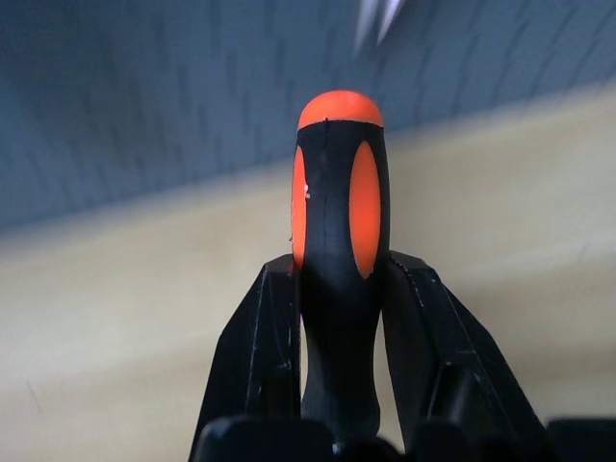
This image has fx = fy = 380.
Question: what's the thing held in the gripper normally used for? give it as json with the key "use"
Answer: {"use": "turning screws"}

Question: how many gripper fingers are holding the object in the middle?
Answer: two fingers

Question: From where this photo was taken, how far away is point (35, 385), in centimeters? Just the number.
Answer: 22.0

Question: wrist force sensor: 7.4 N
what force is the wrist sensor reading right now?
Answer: the wrist force sensor reads 7.4 n.

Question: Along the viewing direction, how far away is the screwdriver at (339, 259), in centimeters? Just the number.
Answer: 8.8

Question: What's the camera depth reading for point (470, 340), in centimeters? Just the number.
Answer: 6.8

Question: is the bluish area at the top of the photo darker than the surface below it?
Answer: yes, it's darker

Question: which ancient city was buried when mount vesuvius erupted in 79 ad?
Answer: pompeii was buried by the eruption, along with nearby towns like herculaneum.

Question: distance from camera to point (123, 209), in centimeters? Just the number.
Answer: 26.6

